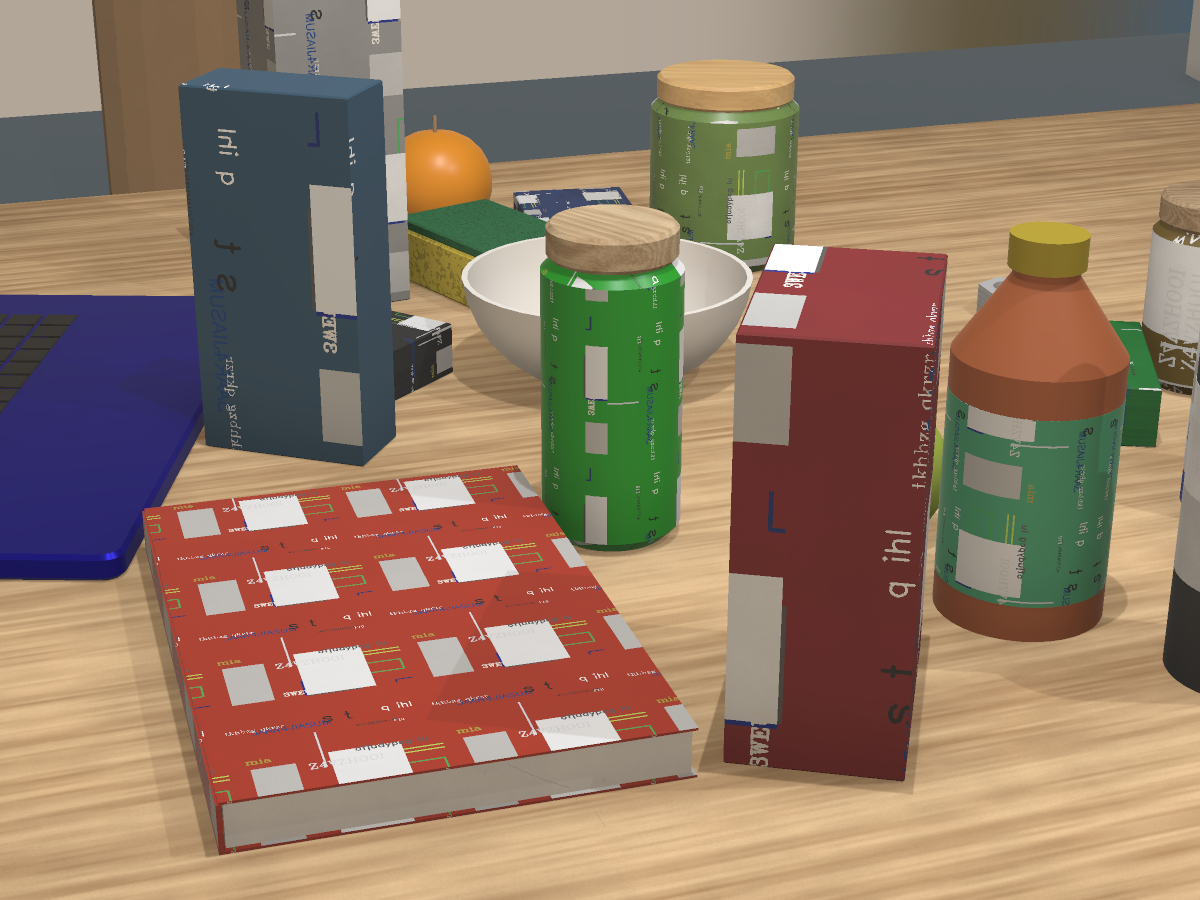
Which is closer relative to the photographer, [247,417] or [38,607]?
[38,607]

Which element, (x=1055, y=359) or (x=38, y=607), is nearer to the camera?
(x=1055, y=359)

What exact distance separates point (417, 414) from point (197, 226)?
5.94 inches

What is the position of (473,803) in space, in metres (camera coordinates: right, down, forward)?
(-0.042, 0.119, 0.689)

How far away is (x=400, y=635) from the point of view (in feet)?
2.507

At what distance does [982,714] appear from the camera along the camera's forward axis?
2.462ft

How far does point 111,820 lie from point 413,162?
0.663 metres

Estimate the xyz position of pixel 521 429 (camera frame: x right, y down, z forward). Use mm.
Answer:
(-38, -10, 1006)

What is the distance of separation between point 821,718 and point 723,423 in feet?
1.075

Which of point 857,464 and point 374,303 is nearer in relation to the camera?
point 857,464

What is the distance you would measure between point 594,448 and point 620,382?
31mm

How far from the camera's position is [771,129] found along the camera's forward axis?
3.954 ft

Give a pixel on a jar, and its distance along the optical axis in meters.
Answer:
(726, 155), 1.203 meters

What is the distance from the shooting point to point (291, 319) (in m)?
0.944

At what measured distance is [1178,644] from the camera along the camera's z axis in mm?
770

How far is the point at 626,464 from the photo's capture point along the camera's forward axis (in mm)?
856

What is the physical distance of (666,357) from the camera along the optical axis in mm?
848

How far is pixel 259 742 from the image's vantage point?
2.272ft
